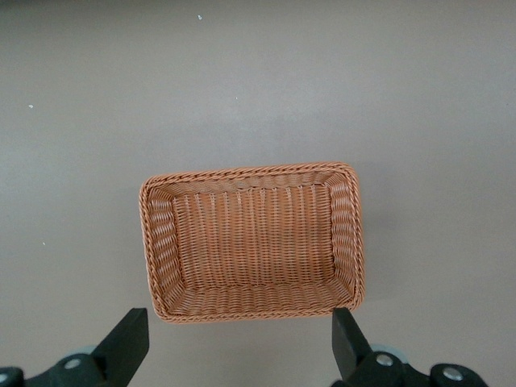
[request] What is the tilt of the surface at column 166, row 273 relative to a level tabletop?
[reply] 70°
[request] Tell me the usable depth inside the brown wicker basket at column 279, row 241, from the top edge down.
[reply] 0.067 m
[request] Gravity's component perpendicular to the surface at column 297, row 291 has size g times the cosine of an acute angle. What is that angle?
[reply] 72°
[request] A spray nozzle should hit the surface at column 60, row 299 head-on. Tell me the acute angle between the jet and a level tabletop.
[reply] 90°
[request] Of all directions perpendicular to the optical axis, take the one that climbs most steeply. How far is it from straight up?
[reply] 86°
